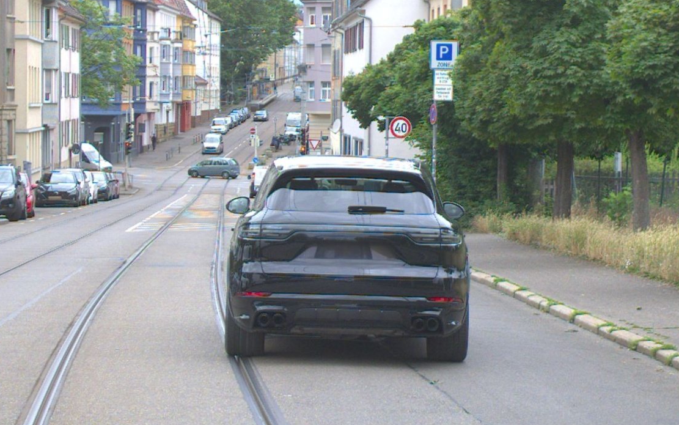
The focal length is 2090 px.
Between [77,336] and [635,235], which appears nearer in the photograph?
[77,336]

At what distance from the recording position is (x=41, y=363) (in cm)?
1640

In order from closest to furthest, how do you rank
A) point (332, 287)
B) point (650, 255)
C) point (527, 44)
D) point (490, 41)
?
point (332, 287)
point (650, 255)
point (527, 44)
point (490, 41)

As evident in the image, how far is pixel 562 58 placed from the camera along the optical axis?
32.6 m

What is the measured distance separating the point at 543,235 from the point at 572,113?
4.33 m

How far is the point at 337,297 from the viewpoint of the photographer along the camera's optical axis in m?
16.0

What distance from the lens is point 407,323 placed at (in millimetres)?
15915

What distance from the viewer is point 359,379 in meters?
15.6

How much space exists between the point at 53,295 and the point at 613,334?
6.91m

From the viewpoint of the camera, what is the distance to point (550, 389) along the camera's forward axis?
15.6m

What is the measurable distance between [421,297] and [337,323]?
2.21 feet

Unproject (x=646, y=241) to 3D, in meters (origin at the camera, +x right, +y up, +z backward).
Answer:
(4.69, -0.44, -32.07)

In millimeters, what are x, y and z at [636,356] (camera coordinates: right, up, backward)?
(2696, -1294, -19076)

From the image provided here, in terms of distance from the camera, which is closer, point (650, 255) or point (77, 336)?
point (77, 336)

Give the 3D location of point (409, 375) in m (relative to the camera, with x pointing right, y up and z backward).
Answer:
(0.53, -1.23, -16.05)

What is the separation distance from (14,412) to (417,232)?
405 cm

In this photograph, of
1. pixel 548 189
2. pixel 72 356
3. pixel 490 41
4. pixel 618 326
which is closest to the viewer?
pixel 72 356

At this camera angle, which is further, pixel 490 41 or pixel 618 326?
pixel 490 41

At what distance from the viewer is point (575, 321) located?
2329cm

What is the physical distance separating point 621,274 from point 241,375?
15.3 m

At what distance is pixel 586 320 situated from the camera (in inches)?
918

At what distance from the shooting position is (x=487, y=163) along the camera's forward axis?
52184 mm

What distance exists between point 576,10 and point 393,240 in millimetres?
17596
